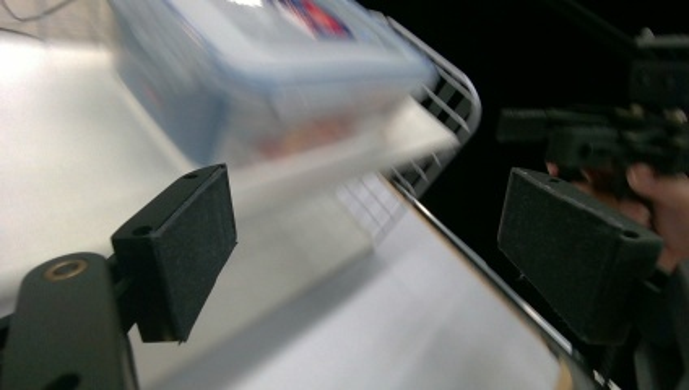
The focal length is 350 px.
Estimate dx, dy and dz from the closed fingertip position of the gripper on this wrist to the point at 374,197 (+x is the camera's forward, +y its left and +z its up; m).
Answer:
(0.463, -0.043, -0.008)

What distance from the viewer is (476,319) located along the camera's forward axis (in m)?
0.504

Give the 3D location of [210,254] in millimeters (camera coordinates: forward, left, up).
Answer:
(90, 34, -15)

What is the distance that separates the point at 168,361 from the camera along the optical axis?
11.54 inches

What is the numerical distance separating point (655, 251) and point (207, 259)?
0.319 feet

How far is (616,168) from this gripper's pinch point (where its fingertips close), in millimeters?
228

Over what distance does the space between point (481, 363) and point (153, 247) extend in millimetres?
485

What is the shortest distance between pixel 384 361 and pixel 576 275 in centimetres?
34.9

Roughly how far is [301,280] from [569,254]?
1.114 feet

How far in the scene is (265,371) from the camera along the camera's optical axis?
32.4cm

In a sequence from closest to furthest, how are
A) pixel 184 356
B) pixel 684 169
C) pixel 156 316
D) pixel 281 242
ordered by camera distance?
pixel 156 316, pixel 684 169, pixel 184 356, pixel 281 242

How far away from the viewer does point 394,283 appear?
0.473m

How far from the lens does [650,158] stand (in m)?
0.226

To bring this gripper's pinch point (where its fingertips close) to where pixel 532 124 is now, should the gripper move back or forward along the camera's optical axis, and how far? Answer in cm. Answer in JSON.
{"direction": "forward", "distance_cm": 17.4}

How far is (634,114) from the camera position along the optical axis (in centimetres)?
27.1

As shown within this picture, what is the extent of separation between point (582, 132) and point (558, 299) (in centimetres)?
17.7

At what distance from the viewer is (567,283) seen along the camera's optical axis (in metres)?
0.082

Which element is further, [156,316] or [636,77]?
[636,77]

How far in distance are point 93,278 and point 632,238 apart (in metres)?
0.102

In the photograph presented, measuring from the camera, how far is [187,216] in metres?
0.078

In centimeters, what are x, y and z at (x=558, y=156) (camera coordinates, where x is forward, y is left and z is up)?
(22.4, -13.6, 2.5)

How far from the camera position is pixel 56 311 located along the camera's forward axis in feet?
0.180

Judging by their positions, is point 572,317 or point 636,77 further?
point 636,77

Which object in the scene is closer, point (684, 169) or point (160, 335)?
point (160, 335)

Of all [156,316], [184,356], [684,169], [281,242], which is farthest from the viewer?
[281,242]

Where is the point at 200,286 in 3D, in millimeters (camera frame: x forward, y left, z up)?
(85, 35, -22)

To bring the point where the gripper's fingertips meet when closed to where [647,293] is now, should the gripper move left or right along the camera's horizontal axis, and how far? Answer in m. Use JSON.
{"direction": "right", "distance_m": 0.055}
